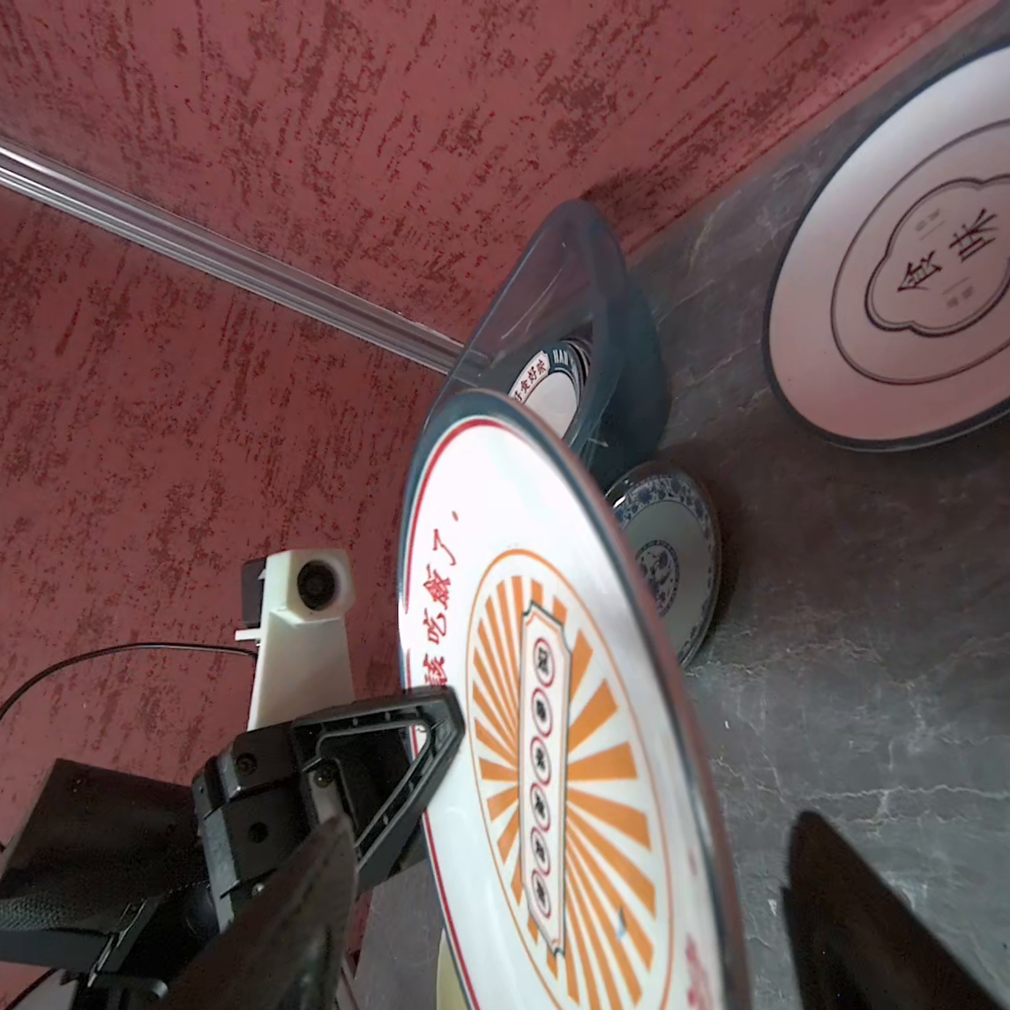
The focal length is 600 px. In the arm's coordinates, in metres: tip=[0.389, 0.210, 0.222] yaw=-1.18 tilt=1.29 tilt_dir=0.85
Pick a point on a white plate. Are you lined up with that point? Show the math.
White plate: pixel (986, 233)
Going straight down, the gripper lands at: (662, 859)
Offset right in the picture: about 0.061 m
Offset up in the picture: about 0.237 m
Picture right, in the arm's axes = (cos(yaw), sin(yaw)) = (cos(-1.18), sin(-1.18)) = (0.381, -0.925)
Picture up, in the arm's axes = (-sin(yaw), cos(yaw)) = (0.925, 0.381)
Move = offset right * picture right + offset up * picture up = 0.061 * (0.381, -0.925) + 0.237 * (0.925, 0.381) = (0.242, 0.034) m
Goal = tip + move = (0.389, 0.210) + (0.242, 0.034) = (0.631, 0.244) m
Distance to move = sqrt(0.242^2 + 0.034^2) = 0.244 m
Lined up (within 0.02 m)? 0.244 >= 0.02, so no
